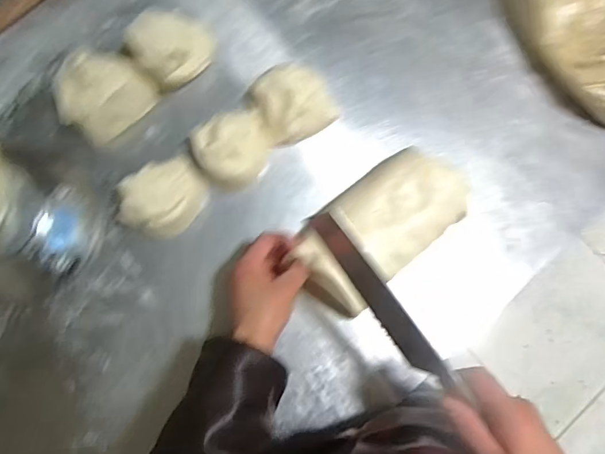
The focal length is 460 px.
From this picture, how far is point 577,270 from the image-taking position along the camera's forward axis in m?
1.302

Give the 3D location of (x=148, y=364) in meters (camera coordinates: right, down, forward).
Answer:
(-0.178, 0.158, 0.533)

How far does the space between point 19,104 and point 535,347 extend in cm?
132.3

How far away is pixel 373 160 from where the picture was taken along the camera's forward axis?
24.19 inches

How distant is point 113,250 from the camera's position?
0.544 metres

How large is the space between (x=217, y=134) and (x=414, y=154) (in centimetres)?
22.7

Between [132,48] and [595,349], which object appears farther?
[595,349]

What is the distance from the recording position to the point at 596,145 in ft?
1.948

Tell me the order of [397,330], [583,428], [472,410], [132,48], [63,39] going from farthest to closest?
[583,428] > [63,39] > [132,48] > [397,330] > [472,410]

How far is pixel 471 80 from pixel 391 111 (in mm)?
108

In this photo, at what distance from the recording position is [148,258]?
54.7 centimetres

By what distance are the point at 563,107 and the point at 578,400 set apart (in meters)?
1.053

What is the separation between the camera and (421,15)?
60.4cm

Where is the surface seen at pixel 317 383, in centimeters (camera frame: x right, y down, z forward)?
(1.8, 18.2, 54.2)

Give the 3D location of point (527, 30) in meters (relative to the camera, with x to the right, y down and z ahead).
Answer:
(0.286, -0.250, 0.590)

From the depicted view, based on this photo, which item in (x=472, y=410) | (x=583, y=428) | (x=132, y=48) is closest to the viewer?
(x=472, y=410)

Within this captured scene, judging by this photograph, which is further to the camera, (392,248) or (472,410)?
(392,248)

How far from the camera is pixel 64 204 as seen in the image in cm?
52.7

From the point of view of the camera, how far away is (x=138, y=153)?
0.562m

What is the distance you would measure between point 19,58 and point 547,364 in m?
1.394

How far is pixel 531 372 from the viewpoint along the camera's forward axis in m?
1.283

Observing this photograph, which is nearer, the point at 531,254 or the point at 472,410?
the point at 472,410

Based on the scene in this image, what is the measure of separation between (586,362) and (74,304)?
4.441 feet
